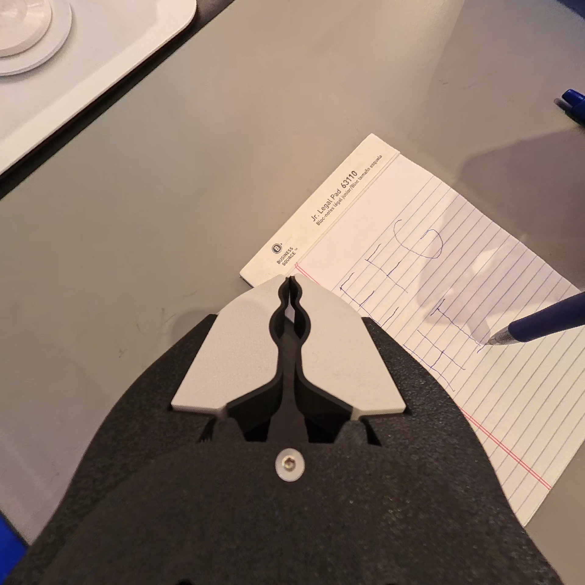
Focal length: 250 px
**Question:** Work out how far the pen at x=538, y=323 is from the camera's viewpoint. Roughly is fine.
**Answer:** The pen at x=538, y=323 sits about 0.11 meters away.

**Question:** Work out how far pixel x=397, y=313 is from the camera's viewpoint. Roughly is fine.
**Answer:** Pixel x=397, y=313 sits about 0.15 meters away.

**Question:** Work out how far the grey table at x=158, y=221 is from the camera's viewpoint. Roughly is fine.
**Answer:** The grey table at x=158, y=221 sits about 0.16 meters away.

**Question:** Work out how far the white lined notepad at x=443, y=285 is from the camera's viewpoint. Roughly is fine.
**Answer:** The white lined notepad at x=443, y=285 sits about 0.15 meters away.

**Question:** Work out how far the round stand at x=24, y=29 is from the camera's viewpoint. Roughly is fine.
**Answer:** The round stand at x=24, y=29 sits about 0.16 meters away.

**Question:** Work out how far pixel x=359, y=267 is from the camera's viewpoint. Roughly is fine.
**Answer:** Pixel x=359, y=267 sits about 0.15 meters away.

